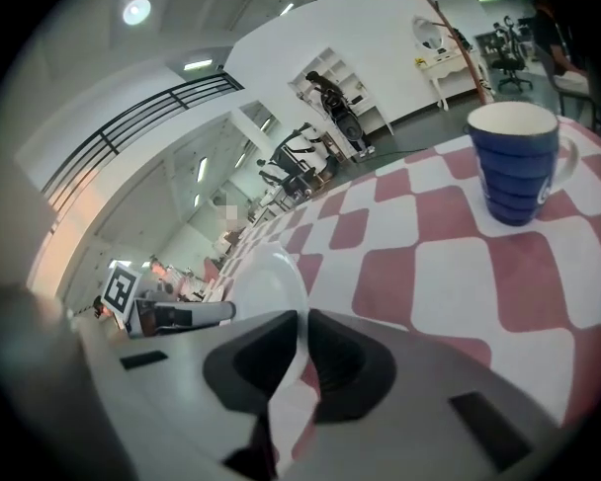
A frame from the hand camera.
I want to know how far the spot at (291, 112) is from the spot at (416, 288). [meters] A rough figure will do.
3.9 m
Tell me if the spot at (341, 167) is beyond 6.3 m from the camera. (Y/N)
N
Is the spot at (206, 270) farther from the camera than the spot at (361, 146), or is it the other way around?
the spot at (206, 270)
